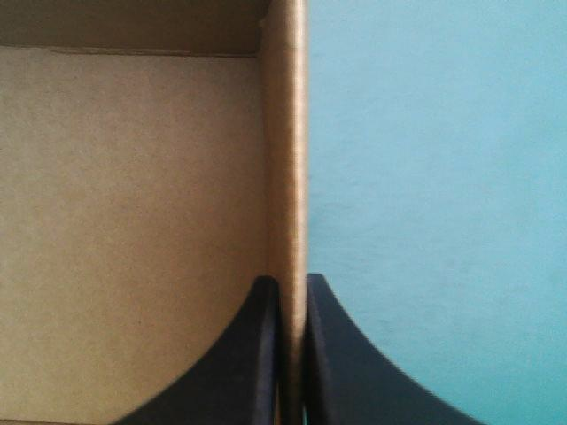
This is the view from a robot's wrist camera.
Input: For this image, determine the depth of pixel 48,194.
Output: The camera is 7.3 in from pixel 48,194.
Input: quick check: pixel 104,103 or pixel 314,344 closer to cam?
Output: That would be pixel 314,344.
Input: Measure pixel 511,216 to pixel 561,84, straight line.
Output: My estimate is 3.4 in.
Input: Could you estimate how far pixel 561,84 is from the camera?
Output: I'd say 10.6 in.
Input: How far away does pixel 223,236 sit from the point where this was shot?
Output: It's 7.4 in away.
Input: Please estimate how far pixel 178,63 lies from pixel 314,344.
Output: About 5.3 in.
